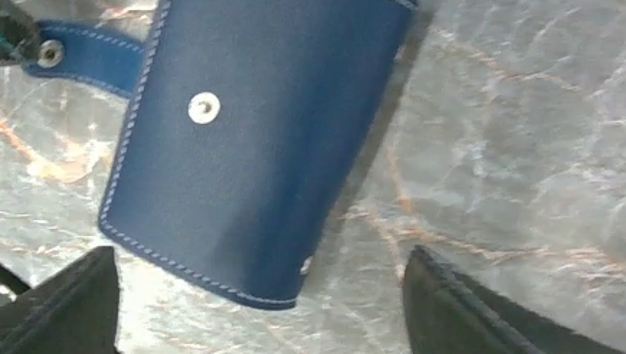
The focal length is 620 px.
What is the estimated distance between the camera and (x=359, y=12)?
0.603ft

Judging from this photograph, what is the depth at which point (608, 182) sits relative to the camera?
0.635 ft

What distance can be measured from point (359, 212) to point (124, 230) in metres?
0.077

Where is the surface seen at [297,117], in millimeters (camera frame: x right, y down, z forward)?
(-5, -18, 186)

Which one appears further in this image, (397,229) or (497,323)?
(397,229)

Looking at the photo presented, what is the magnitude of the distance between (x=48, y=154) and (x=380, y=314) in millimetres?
138

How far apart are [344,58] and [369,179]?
43 mm

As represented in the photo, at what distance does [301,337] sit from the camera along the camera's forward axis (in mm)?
217

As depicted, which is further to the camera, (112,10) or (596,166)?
(112,10)

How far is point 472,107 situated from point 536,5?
0.035 metres

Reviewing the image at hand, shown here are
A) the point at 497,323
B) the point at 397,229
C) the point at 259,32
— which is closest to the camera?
the point at 497,323

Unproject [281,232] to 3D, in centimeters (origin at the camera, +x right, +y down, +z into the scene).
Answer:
(-1.0, 1.7, 19.1)

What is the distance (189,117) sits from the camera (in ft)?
0.622

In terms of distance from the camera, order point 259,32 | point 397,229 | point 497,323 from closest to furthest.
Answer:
1. point 497,323
2. point 259,32
3. point 397,229

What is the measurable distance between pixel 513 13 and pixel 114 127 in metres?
0.141

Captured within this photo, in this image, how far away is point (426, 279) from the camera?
12.9 cm

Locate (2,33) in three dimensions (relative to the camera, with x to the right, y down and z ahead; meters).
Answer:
(-0.099, -0.045, 0.191)

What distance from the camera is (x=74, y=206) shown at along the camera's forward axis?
23.2 centimetres

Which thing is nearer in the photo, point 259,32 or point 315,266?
point 259,32

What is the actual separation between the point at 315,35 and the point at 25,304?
115mm

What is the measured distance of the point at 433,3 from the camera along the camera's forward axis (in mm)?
200

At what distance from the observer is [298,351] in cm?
21.8

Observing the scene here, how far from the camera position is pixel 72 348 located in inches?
4.29
